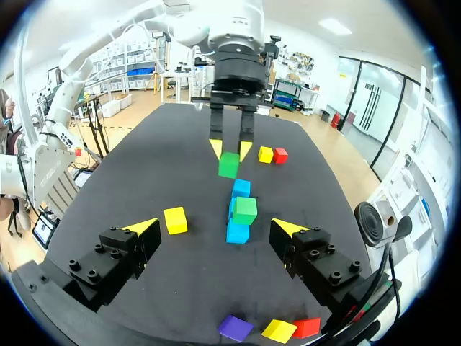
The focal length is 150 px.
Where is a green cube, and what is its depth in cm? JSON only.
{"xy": [245, 209], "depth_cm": 20.3}
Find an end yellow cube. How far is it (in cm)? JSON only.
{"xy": [266, 153], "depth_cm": 37.7}
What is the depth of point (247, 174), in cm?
34.7
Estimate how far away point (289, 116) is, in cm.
318.4
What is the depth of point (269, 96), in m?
3.424
